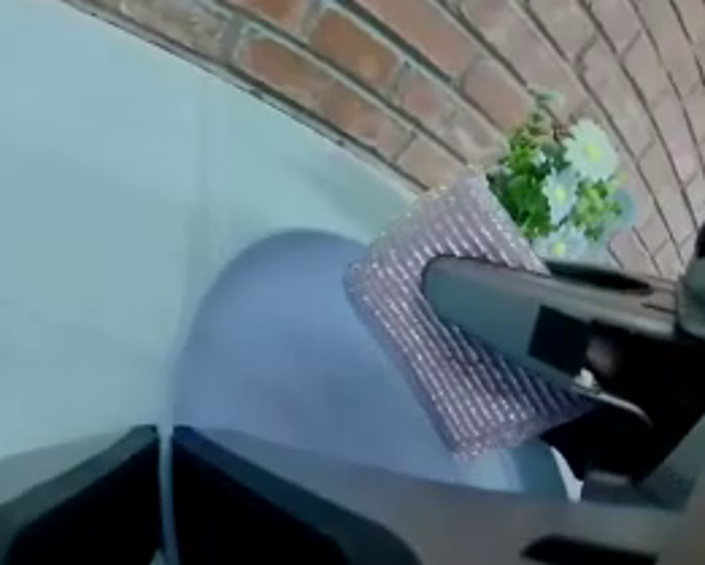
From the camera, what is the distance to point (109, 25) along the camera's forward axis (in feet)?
0.94

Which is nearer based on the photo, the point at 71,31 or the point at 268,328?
the point at 268,328

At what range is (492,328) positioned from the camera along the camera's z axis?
16.9 cm

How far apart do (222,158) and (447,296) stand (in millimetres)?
169

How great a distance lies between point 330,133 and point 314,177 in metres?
0.14

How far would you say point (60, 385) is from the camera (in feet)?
0.33

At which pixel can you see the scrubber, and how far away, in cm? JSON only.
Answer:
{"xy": [403, 279], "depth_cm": 19.7}

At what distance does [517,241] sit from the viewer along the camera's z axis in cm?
18.4

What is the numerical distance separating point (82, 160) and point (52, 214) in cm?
4.7

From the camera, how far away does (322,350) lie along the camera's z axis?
176 millimetres

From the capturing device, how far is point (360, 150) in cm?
49.1

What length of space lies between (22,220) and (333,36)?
36.3cm

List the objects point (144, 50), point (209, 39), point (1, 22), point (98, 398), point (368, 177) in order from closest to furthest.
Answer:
point (98, 398) < point (1, 22) < point (144, 50) < point (209, 39) < point (368, 177)

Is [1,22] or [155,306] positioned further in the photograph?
[1,22]

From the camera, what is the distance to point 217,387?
0.460ft

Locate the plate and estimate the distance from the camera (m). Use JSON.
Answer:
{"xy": [293, 350], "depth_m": 0.167}

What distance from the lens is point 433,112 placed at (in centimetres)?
48.2

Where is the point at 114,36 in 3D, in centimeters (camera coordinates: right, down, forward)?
(-19.0, -22.2, 27.8)

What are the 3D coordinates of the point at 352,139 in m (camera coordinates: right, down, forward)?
(0.007, -0.163, 0.476)
